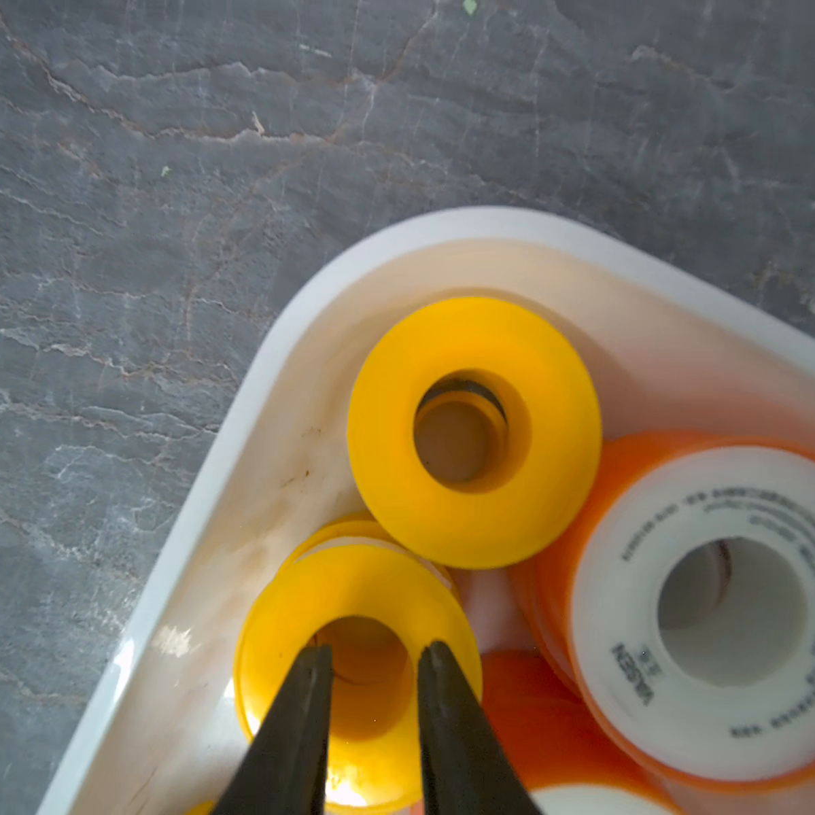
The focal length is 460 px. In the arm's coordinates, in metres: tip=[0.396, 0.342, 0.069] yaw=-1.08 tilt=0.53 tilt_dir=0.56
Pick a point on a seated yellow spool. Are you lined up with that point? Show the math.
Seated yellow spool: pixel (272, 663)
Where the gripper would land: (377, 642)
Gap right in the image ≈ -0.024 m
Gap up in the image ≈ -0.005 m
Image right, in the arm's axes = (cos(yaw), sin(yaw)) = (cos(-1.08), sin(-1.08)) = (0.471, -0.882)
Image up, in the arm's axes = (-sin(yaw), cos(yaw)) = (0.882, 0.471)
Move = gap right · image right + gap up · image up = -0.024 · (0.471, -0.882) + (-0.005) · (0.882, 0.471) = (-0.016, 0.019) m
New position = tip + move = (0.396, 0.342) + (-0.016, 0.019) = (0.380, 0.361) m
Distance to move = √((-0.016)² + 0.019²) = 0.025 m
Lined up (within 0.02 m)? 0.025 ≥ 0.02, so no
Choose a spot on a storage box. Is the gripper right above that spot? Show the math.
Storage box: pixel (229, 452)
Where the gripper would land: (377, 642)
Gap right in the image ≈ -0.027 m
Gap up in the image ≈ 0.042 m
Image right, in the arm's axes = (cos(yaw), sin(yaw)) = (cos(-1.08), sin(-1.08)) = (0.471, -0.882)
Image up, in the arm's axes = (-sin(yaw), cos(yaw)) = (0.882, 0.471)
Move = gap right · image right + gap up · image up = -0.027 · (0.471, -0.882) + 0.042 · (0.882, 0.471) = (0.024, 0.044) m
New position = tip + move = (0.396, 0.342) + (0.024, 0.044) = (0.420, 0.386) m
Distance to move = √(0.024² + 0.044²) = 0.050 m
Lined up (within 0.02 m)? 0.050 ≥ 0.02, so no
